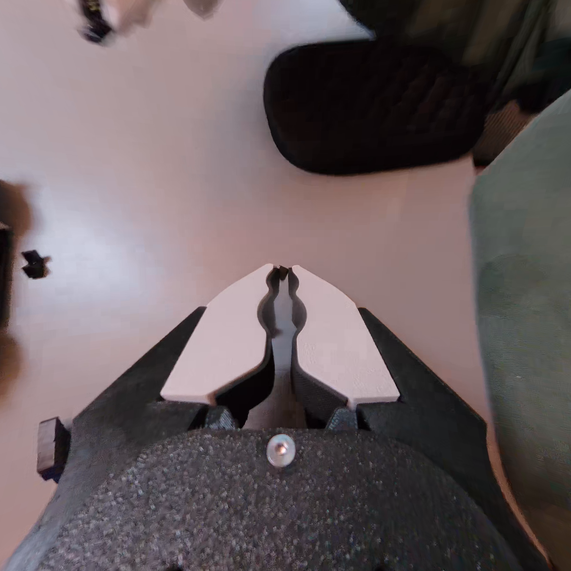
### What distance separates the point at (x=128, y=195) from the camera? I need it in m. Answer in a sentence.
The z-distance from the camera to the point at (x=128, y=195) is 0.178 metres.

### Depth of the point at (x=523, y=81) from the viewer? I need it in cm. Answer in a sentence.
The camera is separated from the point at (x=523, y=81) by 19.6 centimetres.

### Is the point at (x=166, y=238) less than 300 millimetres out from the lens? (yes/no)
yes

